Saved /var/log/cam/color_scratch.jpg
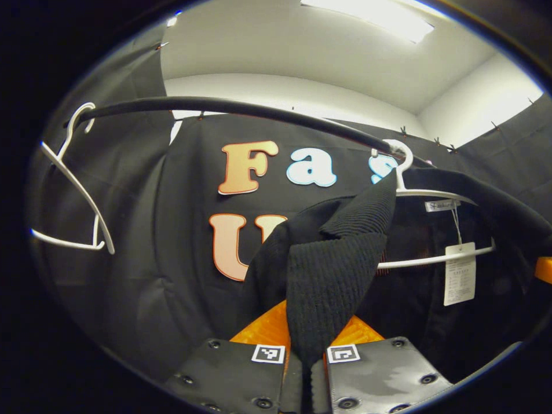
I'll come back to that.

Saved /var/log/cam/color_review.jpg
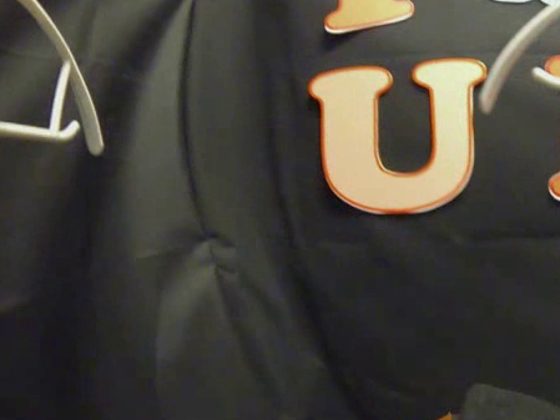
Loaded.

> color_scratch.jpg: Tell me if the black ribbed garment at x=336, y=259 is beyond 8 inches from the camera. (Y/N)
N
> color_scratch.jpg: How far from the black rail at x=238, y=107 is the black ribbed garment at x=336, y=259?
About 7 inches, straight-line.
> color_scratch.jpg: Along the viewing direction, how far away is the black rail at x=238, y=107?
7 inches or so.
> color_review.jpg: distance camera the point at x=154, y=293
Roughly 31 inches from the viewpoint.
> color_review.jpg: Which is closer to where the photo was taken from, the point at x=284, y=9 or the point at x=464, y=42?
The point at x=464, y=42, it seems.
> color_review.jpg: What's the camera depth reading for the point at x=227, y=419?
Looks like 31 inches.
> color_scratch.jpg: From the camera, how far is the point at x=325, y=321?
The point at x=325, y=321 sits about 3 inches away.
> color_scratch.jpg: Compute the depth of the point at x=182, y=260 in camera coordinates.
Somewhere near 31 inches.
